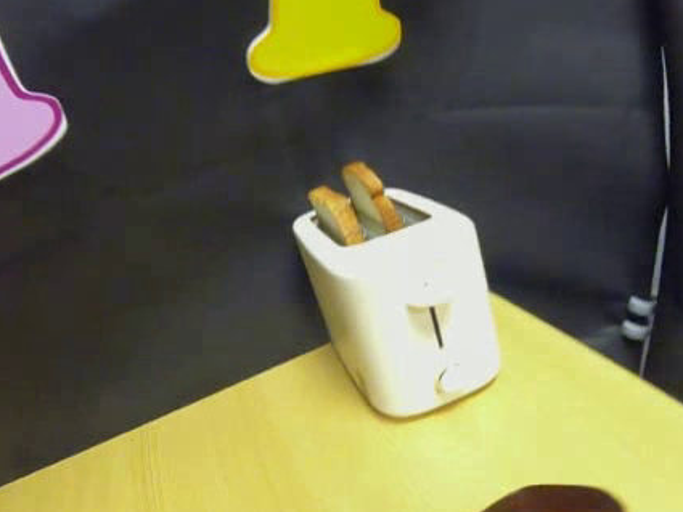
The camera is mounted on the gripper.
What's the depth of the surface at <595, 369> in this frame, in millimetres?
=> 410 millimetres
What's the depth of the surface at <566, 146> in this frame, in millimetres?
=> 545 millimetres
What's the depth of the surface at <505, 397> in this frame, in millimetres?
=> 415 millimetres
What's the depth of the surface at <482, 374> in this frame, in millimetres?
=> 419 millimetres
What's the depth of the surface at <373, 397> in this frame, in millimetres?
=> 428 millimetres
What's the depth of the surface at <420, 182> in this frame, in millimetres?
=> 565 millimetres
